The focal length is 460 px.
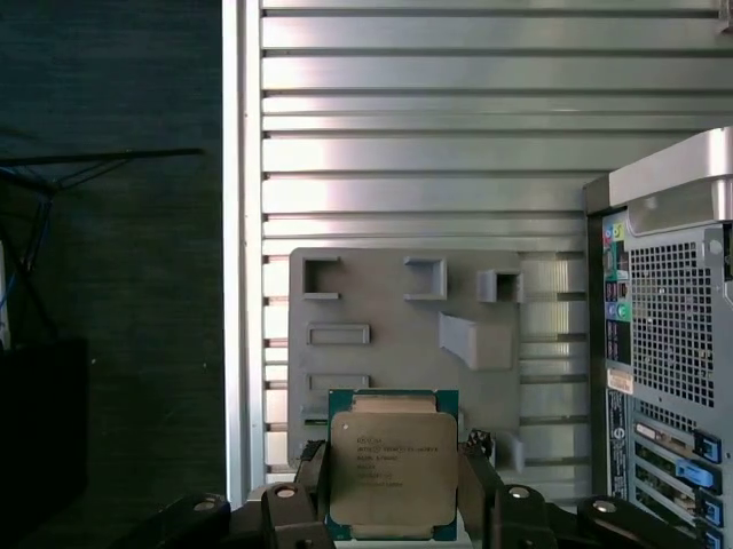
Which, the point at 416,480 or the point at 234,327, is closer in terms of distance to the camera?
the point at 416,480

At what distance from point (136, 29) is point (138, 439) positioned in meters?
1.144

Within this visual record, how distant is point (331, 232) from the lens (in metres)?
0.432

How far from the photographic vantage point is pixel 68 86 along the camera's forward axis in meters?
1.259

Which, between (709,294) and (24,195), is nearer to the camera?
(709,294)

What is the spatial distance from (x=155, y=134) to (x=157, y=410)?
76.3 centimetres

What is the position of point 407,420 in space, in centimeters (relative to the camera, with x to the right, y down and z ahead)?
(1.4, 4.7, 15.3)

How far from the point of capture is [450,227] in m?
0.434

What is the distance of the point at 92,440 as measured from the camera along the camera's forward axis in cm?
123.4

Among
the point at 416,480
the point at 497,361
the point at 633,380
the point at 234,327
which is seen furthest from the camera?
the point at 234,327

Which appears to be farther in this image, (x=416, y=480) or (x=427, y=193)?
(x=427, y=193)

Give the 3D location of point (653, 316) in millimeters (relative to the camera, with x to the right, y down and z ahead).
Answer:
(225, 28, 350)

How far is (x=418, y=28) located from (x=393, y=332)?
0.294 metres

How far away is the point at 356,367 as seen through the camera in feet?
1.383

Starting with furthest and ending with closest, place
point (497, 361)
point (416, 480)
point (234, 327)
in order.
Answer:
1. point (234, 327)
2. point (497, 361)
3. point (416, 480)

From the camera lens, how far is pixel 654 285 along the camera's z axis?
13.73 inches

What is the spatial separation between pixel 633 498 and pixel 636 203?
0.881 ft

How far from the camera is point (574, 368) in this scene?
1.425 ft

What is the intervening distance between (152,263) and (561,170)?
1.124 meters

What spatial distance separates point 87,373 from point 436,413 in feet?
4.450

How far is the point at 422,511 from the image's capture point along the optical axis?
5.95 inches

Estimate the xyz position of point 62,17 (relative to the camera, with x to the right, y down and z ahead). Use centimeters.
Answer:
(-85.1, -74.1, 126.2)

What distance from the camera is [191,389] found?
123.8 cm
